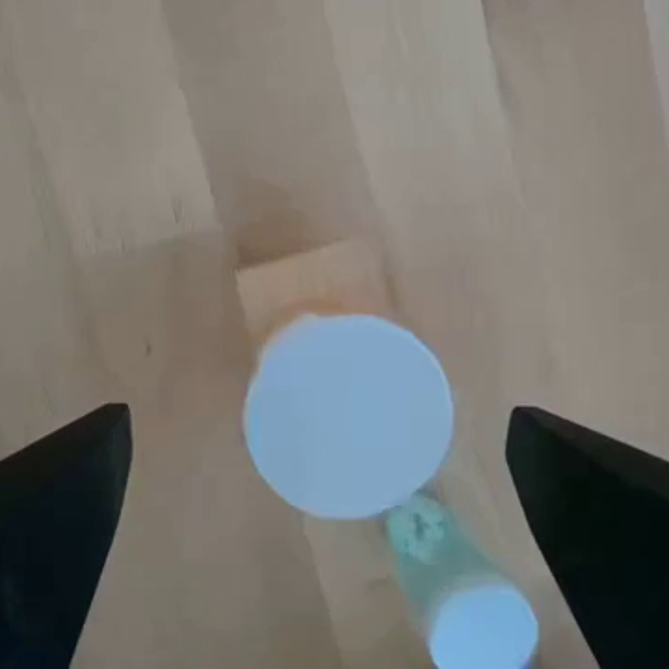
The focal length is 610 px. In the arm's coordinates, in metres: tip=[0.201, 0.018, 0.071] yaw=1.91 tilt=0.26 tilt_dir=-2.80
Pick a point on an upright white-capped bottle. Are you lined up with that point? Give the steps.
Upright white-capped bottle: at (348, 413)
Where the gripper would land: (313, 413)
Error right in the image ≈ 0.007 m
Error up in the image ≈ 0.000 m
Image right, in the arm's axes = (cos(yaw), sin(yaw)) = (cos(1.91), sin(1.91)) = (-0.333, 0.943)
Image up, in the arm's axes = (-sin(yaw), cos(yaw)) = (-0.943, -0.333)
Move = error right · image right + error up · image up = 0.007 · (-0.333, 0.943) + 0.000 · (-0.943, -0.333) = (-0.002, 0.007) m
Goal = tip + move = (0.201, 0.018) + (-0.002, 0.007) = (0.199, 0.025) m
Distance to move = √((-0.002)² + 0.007²) = 0.007 m
Lined up (within 0.02 m)? 0.007 < 0.02, so yes
